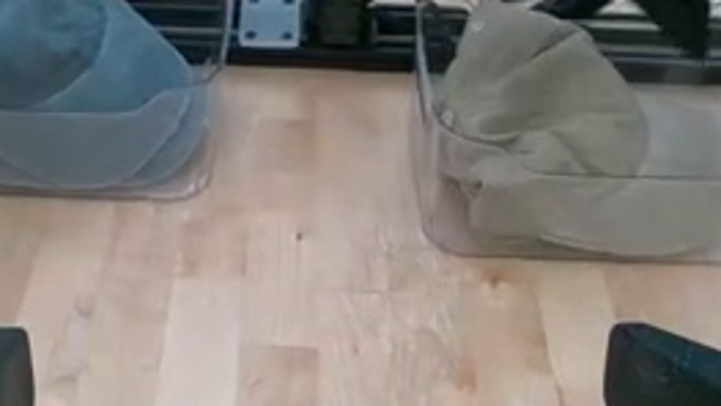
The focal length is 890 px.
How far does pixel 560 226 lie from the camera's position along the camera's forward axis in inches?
23.42

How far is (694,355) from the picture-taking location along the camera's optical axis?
0.099 m

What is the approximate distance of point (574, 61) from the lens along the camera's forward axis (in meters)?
0.611

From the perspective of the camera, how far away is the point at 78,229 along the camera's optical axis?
0.596 m

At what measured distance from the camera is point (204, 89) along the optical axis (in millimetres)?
653

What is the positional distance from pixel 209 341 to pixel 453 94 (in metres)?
0.237

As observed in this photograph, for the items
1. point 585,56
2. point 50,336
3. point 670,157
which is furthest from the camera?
point 670,157

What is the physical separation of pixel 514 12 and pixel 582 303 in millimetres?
201

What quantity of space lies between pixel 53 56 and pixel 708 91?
524mm

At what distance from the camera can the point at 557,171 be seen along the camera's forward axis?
579 mm

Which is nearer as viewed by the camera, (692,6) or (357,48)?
(692,6)

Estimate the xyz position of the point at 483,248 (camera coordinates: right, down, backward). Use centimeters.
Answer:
(8.0, 3.0, -61.5)

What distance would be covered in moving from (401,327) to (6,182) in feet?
0.955

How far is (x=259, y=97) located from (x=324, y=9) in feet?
0.293

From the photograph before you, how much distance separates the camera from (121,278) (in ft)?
1.865

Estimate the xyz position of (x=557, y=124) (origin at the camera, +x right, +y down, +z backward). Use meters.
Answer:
(0.124, -0.050, -0.594)

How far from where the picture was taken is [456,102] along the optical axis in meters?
0.619

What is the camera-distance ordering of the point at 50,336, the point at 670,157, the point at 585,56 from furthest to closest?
1. the point at 670,157
2. the point at 585,56
3. the point at 50,336

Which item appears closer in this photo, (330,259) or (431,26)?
(330,259)

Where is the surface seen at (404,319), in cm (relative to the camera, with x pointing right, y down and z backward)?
(2.5, 7.3, -57.1)

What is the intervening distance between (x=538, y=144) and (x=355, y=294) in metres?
0.150

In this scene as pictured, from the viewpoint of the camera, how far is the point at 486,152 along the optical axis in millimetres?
582

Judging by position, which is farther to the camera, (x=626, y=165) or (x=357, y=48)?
(x=357, y=48)
